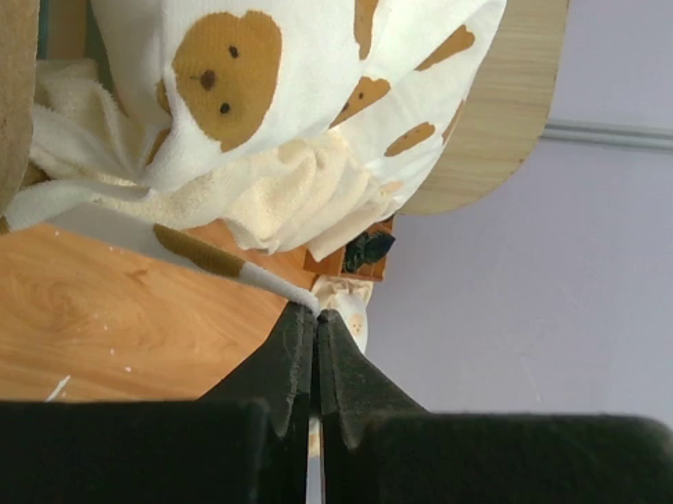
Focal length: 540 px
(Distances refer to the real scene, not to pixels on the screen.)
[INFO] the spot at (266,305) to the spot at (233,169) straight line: 42.5 cm
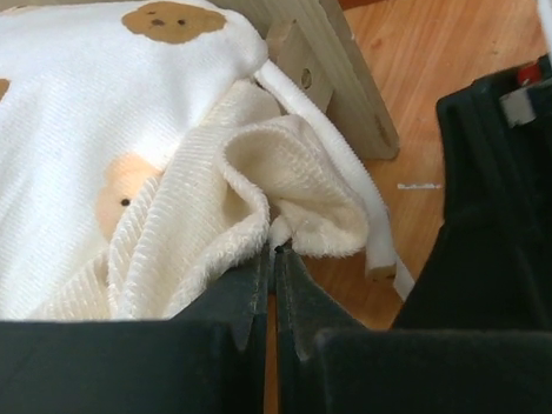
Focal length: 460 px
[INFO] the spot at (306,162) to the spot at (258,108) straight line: 4.2 cm
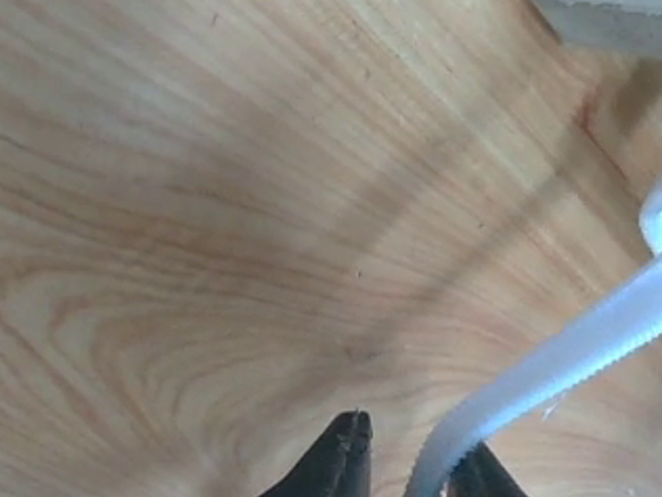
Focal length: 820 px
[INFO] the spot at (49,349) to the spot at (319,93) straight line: 5.8 cm
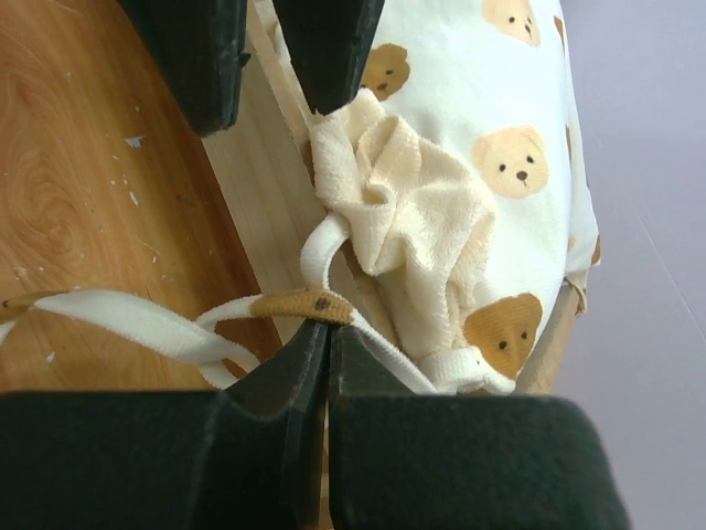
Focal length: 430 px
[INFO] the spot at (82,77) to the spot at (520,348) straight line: 27.9 cm
